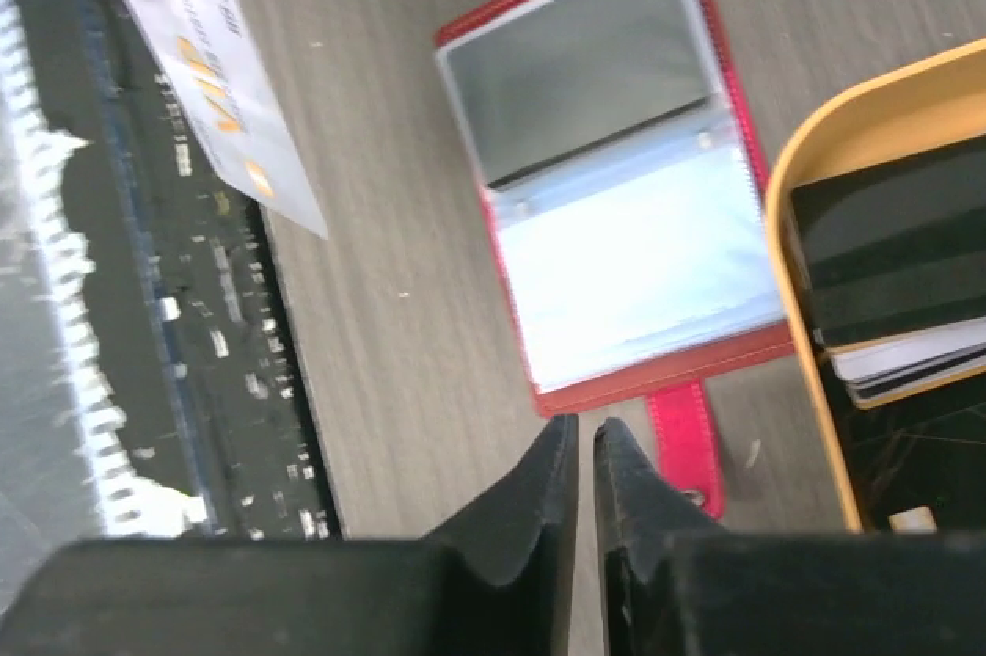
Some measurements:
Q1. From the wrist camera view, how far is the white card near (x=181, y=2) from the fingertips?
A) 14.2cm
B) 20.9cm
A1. A) 14.2cm

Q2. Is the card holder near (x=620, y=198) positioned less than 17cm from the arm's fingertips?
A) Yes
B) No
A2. A) Yes

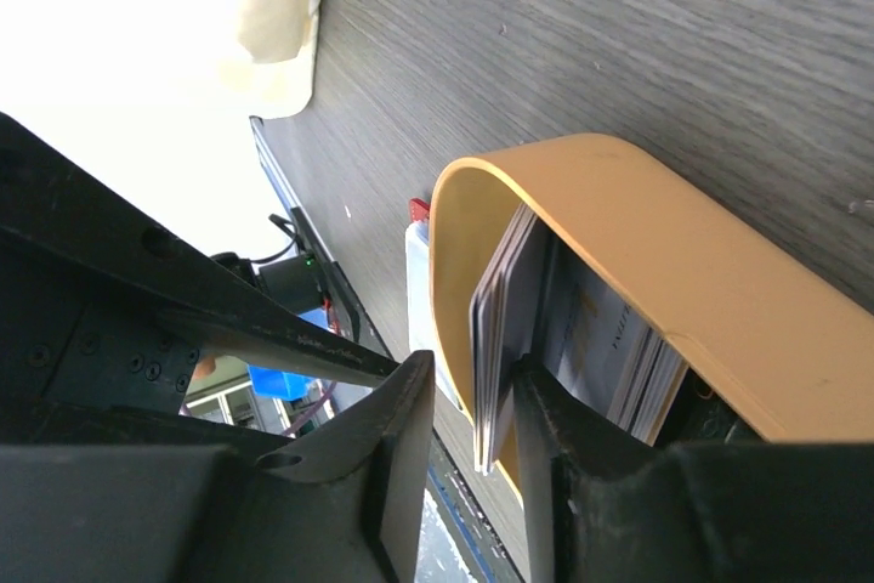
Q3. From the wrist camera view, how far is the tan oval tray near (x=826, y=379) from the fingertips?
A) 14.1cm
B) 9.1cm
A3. B) 9.1cm

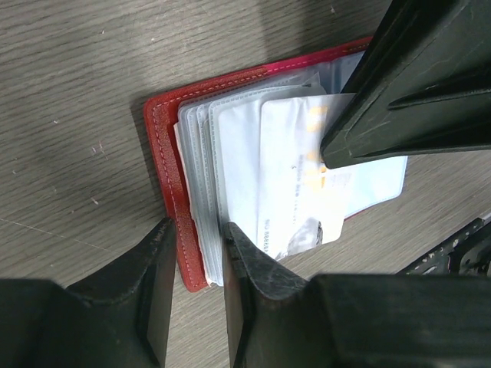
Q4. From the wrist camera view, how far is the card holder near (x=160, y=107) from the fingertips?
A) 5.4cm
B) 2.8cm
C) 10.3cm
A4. A) 5.4cm

